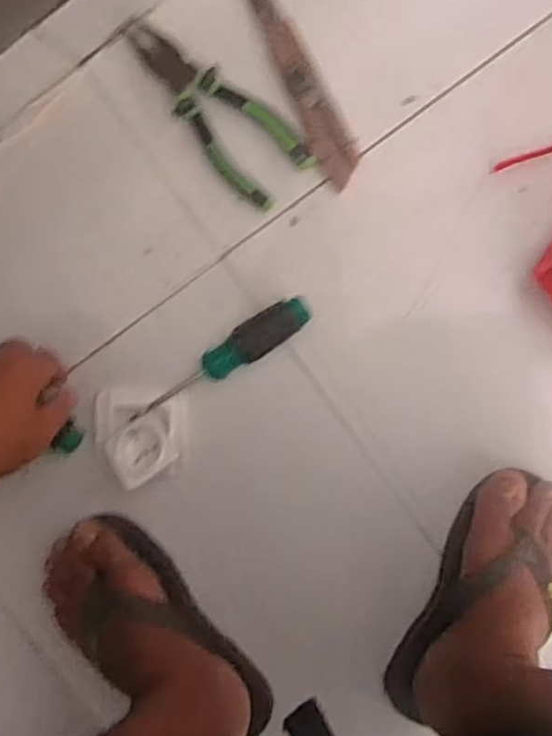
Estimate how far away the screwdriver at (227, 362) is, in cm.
54.7
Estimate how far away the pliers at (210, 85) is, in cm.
51.8
